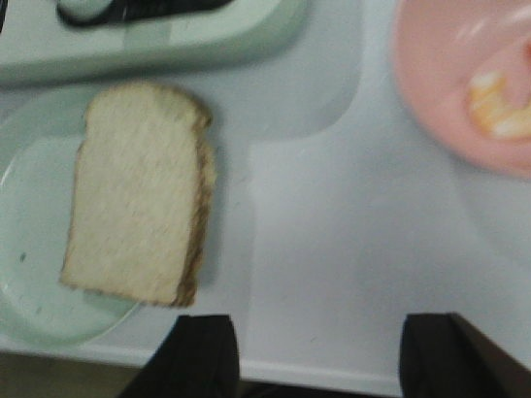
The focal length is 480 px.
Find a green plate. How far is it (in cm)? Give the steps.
Location: (44, 313)
Endpoints: (31, 101), (73, 344)
Apparent span = √((73 - 31)² + (344 - 101)²) = 247 px
Real span ≈ 17.9 cm
Depth = focal length × real span / apparent span = 480 × 17.9 / 247 = 34.8 cm
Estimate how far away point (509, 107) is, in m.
0.247
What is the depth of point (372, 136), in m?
0.283
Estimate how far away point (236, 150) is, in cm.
31.3
